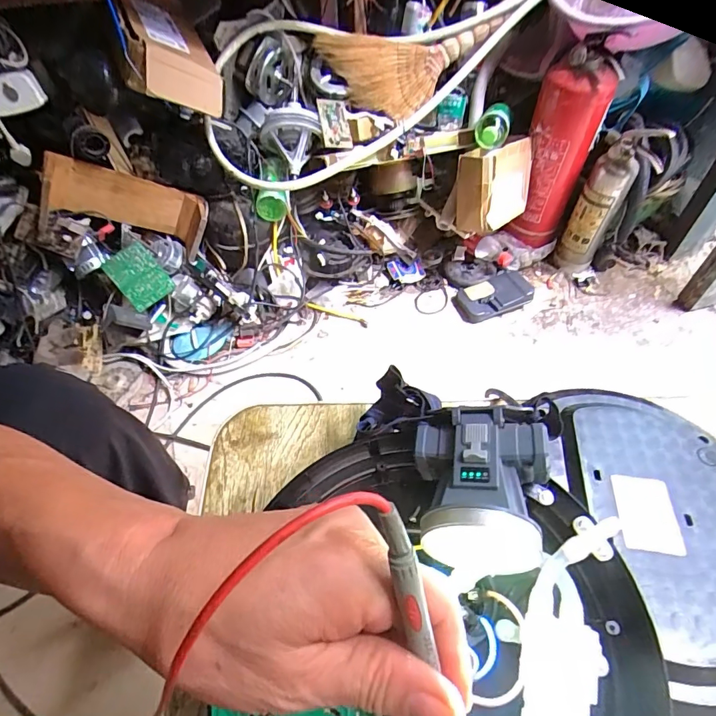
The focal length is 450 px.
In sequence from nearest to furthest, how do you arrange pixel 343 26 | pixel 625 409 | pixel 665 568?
pixel 665 568
pixel 625 409
pixel 343 26

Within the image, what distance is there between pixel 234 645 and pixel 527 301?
3.406 ft

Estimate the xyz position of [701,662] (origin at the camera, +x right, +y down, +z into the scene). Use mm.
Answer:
(188, 166, 244)

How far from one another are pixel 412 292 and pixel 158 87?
67.4 cm

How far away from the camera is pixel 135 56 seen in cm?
76.0

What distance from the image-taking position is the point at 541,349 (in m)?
1.028

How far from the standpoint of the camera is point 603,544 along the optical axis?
0.242m

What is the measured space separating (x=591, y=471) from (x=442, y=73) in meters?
0.991

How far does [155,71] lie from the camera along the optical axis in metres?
0.779

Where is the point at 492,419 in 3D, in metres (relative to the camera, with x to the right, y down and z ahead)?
(0.074, 0.034, 0.244)

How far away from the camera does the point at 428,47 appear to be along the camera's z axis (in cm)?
99.2

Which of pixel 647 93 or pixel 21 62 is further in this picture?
pixel 647 93

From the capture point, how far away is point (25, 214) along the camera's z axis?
35.92 inches

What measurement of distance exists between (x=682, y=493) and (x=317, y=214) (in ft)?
3.078

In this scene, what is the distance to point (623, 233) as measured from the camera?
1.131m

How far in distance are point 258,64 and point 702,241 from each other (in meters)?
1.186

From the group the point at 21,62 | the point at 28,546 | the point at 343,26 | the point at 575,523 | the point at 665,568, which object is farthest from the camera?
the point at 343,26

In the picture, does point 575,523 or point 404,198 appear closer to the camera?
point 575,523

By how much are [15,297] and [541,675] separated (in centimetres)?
106.8

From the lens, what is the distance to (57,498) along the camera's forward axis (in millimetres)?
193

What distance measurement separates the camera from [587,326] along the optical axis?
1.066m

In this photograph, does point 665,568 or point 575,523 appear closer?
point 575,523

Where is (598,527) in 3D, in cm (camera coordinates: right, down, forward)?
(13.3, 9.4, 24.7)
